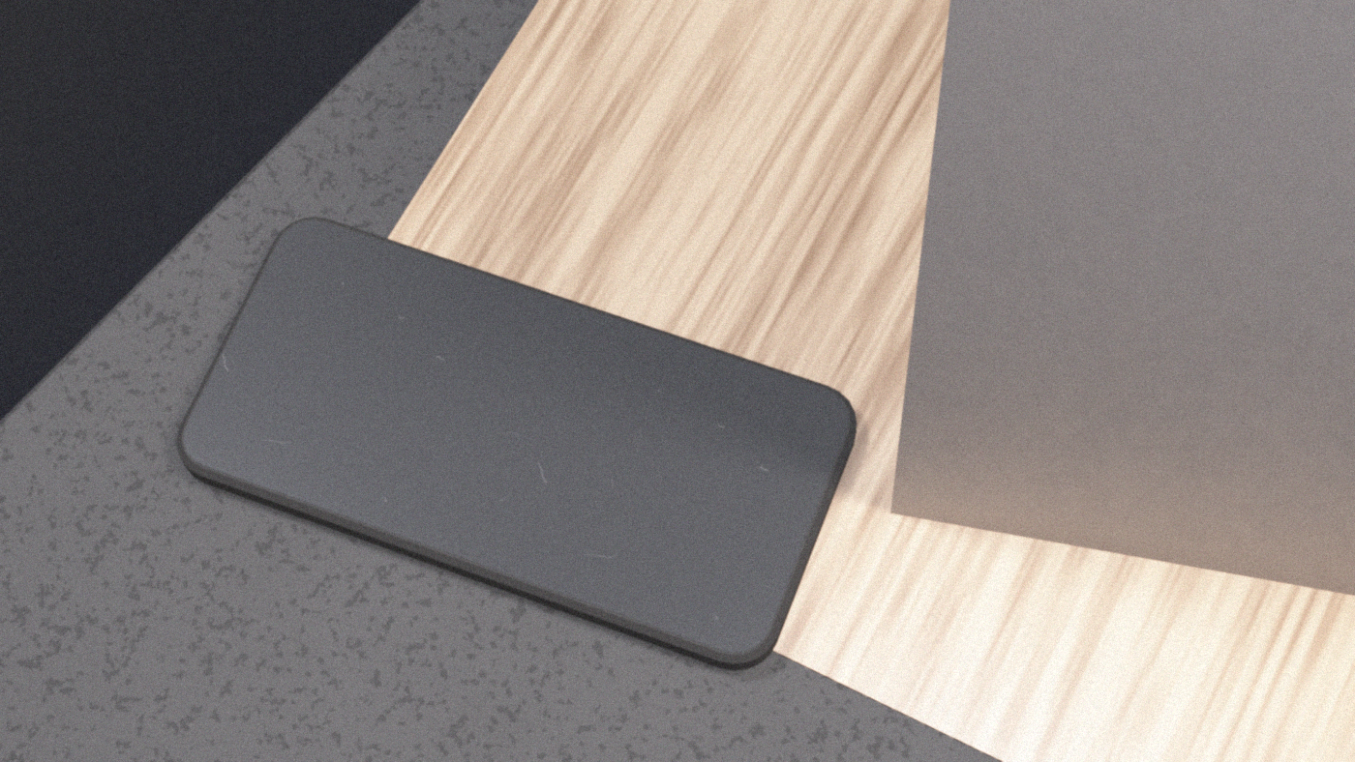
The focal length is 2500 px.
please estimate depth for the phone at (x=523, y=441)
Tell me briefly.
About 57.4 cm from the camera.

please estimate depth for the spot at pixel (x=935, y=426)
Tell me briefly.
About 52.3 cm from the camera.

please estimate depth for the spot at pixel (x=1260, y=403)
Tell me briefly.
About 48.2 cm from the camera.

